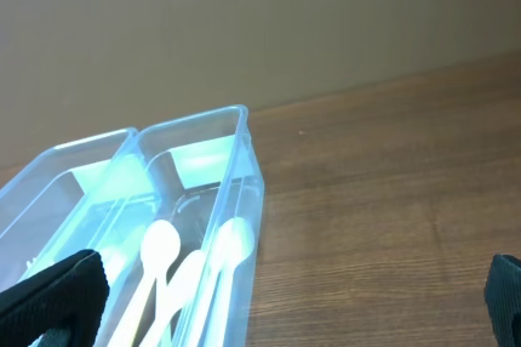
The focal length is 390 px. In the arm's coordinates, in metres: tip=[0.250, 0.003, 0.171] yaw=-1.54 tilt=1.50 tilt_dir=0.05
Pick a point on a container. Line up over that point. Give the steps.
Container: pixel (179, 177)
Spot straight below the gripper: below the image
Offset right in the image ~ -0.189 m
Offset up in the image ~ 0.317 m
Image right, in the arm's axes = (cos(yaw), sin(yaw)) = (cos(-1.54), sin(-1.54)) = (0.031, -1.000)
Image up, in the arm's axes = (-sin(yaw), cos(yaw)) = (1.000, 0.031)
Move = offset right * image right + offset up * image up = -0.189 * (0.031, -1.000) + 0.317 * (1.000, 0.031) = (0.311, 0.199) m
New position = tip + move = (0.250, 0.003) + (0.311, 0.199) = (0.561, 0.202) m
Distance to move = sqrt(0.311**2 + 0.199**2) = 0.369 m
Lined up before the move (within 0.02 m)? 0.369 >= 0.02, so no
